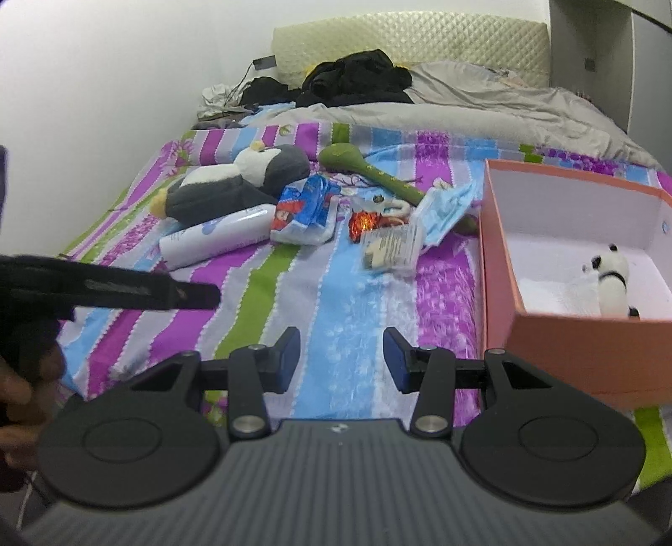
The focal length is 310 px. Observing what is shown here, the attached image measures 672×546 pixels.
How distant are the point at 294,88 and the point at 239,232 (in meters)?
1.78

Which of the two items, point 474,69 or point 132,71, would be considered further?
point 132,71

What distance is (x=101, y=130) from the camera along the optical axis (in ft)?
3.32

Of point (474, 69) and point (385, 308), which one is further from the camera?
point (474, 69)

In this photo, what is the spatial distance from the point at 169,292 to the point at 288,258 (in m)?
0.31

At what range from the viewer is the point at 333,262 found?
0.43 m

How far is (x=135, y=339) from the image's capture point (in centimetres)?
34.1

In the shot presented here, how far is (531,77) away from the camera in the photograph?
146.9cm

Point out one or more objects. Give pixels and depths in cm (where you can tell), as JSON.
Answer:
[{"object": "long green plush", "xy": [370, 167], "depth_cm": 62.6}, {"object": "white bottle", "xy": [219, 234], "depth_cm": 47.2}, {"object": "clear packet", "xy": [390, 248]}, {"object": "small panda plush", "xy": [608, 276], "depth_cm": 25.8}, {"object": "blue snack bag", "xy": [306, 209], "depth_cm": 47.4}, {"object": "pink open box", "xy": [499, 251]}]

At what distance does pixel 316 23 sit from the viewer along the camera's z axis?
160.4 cm

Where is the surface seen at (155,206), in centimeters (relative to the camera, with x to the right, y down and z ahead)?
(-33.2, -9.3, 47.7)

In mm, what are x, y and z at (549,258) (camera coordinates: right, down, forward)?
(302, -2, 380)

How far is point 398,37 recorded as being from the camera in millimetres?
1577

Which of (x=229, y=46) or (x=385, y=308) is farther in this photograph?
(x=229, y=46)

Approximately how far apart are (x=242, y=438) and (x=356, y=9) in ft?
7.39

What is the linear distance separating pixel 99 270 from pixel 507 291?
9.56 inches

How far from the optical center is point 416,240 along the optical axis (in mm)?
397

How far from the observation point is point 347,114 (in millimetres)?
787
